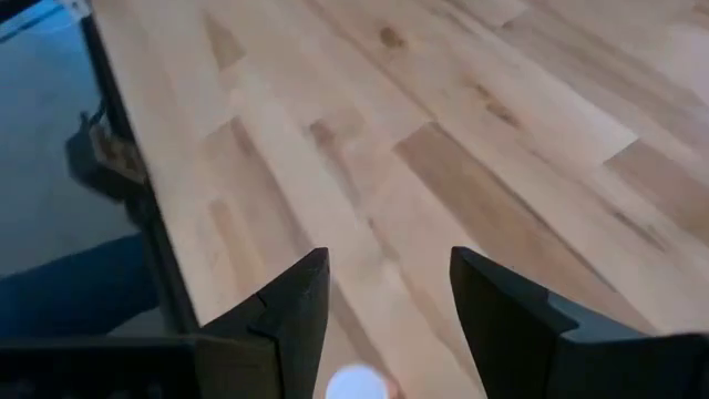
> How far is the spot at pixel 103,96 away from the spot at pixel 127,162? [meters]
0.145 meters.
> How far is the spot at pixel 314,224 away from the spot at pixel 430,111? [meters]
0.127 meters.
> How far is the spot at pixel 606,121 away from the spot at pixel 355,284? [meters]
0.208 meters.
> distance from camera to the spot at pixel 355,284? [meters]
0.235 meters.
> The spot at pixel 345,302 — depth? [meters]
0.232 meters.
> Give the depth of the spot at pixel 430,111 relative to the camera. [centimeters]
28.3 centimeters.
